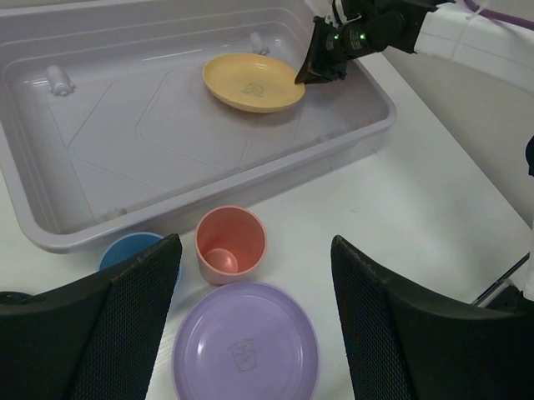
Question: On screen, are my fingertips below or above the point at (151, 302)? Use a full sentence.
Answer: The fingertips appear above the point at (151, 302) in the shot.

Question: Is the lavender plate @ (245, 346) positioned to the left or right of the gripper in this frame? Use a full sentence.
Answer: With respect to the fingers, the lavender plate @ (245, 346) is located on the left.

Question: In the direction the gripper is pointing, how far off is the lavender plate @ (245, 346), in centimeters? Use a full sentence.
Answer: The approach-axis offset between the TCP and the lavender plate @ (245, 346) is 5.2 centimeters.

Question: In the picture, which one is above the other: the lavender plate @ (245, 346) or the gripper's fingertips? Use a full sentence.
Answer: The gripper's fingertips appear above the lavender plate @ (245, 346) in the picture.

